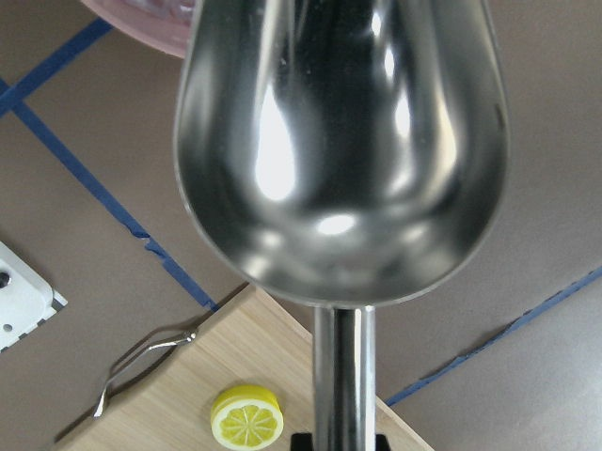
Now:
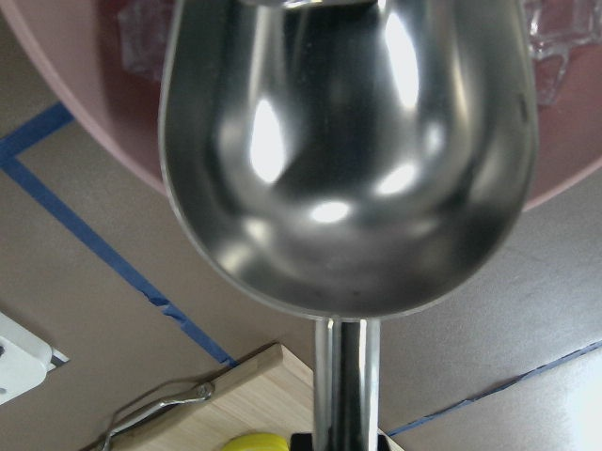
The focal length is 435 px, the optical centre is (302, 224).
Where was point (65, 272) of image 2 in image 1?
[61, 206]
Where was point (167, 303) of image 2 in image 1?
[148, 237]
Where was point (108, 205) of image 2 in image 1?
[92, 139]
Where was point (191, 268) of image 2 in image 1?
[164, 199]
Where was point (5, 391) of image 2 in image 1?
[10, 328]
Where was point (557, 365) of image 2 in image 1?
[544, 310]
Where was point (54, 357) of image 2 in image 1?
[54, 300]
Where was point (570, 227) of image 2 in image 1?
hidden
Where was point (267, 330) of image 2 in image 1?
hidden
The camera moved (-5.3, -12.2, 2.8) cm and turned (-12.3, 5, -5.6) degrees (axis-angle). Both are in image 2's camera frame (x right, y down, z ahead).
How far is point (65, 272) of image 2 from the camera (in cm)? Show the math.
Match in image 1: (61, 206)
Lens distortion: small
With the camera's turn undone = (61, 206) rotated by (12.3, -5, 5.6) degrees = (6, 78)
Shift in y = 78 - 272 = -194 px
Pixels from centre = 78 - 224 = -146 px
Depth = (focal length · move down - pixels from centre · move ahead) / shift = (435 · (-12.2) - (-146) · 2.8) / (-194) = (-5307 - (-408.8)) / (-194) = -4898.2 / (-194) = 25.2 cm
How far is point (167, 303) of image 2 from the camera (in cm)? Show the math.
Match in image 1: (148, 237)
Lens distortion: small
With the camera's turn undone = (148, 237) rotated by (12.3, -5, 5.6) degrees = (104, 123)
Shift in y = 123 - 303 = -180 px
Pixels from centre = 123 - 224 = -101 px
Depth = (focal length · move down - pixels from centre · move ahead) / shift = (435 · (-12.2) - (-101) · 2.8) / (-180) = (-5307 - (-282.8)) / (-180) = -5024.2 / (-180) = 27.9 cm
